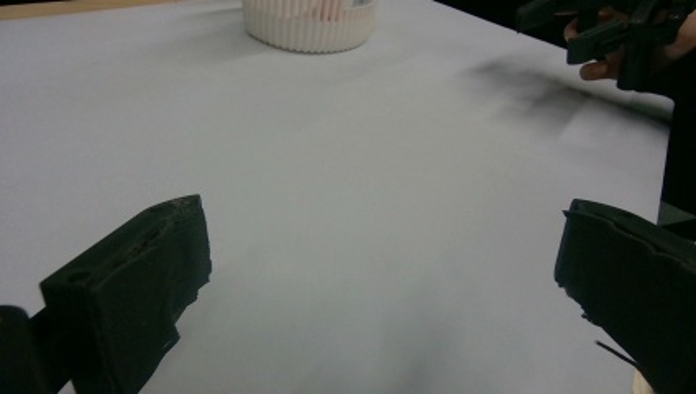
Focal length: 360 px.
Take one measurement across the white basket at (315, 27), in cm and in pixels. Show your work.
True size ≈ 13.4 cm
Edges: (247, 26), (373, 26)
Size in pixels = 373 - 247 = 126 px
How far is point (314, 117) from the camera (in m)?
0.274
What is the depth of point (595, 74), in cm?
37.1
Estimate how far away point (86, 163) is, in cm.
19.9
